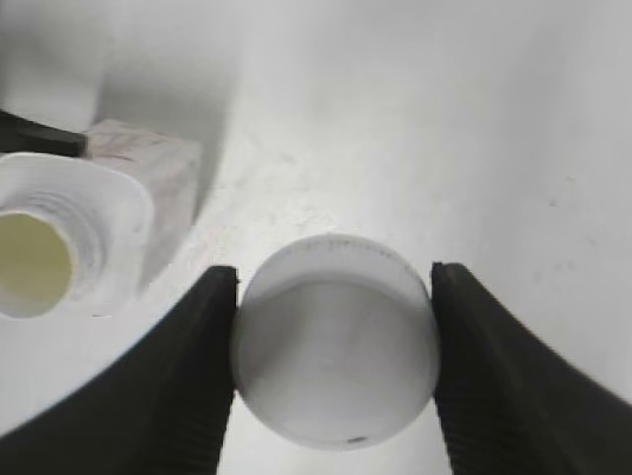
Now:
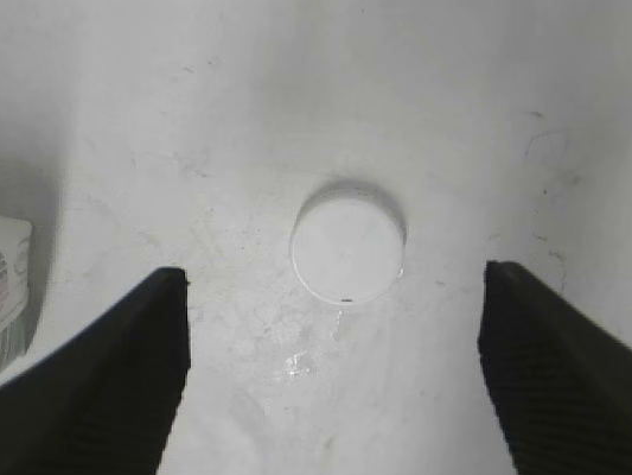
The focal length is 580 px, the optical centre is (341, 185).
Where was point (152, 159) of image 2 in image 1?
[293, 104]
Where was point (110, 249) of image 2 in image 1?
[256, 166]
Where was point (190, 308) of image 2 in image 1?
[307, 211]
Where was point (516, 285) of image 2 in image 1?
on the gripper
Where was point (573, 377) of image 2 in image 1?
on the gripper
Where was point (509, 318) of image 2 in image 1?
on the gripper
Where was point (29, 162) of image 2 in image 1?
[206, 101]
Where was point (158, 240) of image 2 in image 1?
[290, 162]
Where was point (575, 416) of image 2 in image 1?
on the gripper
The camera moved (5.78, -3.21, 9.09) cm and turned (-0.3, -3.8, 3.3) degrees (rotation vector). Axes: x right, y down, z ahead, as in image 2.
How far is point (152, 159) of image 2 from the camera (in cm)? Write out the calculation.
In image 1: (293, 104)
Lens distortion: small
Corrected for the turn = (293, 104) rotated by (0.3, 3.8, -3.3) degrees = (327, 103)
Parallax in x = 327 - 152 = 175 px
Pixels from centre = 327 - 341 = -14 px
Depth = (focal length * move right - pixels from centre * move ahead) / parallax = (580 * 5.78 - (-14) * 9.09) / 175 = (3352.4 - (-127.26)) / 175 = 3479.66 / 175 = 19.9 cm
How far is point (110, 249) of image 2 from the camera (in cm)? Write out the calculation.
In image 1: (256, 166)
Lens distortion: small
Corrected for the turn = (256, 166) rotated by (0.3, 3.8, -3.3) degrees = (294, 167)
Parallax in x = 294 - 110 = 184 px
Pixels from centre = 294 - 341 = -47 px
Depth = (focal length * move right - pixels from centre * move ahead) / parallax = (580 * 5.78 - (-47) * 9.09) / 184 = (3352.4 - (-427.23)) / 184 = 3779.63 / 184 = 20.5 cm
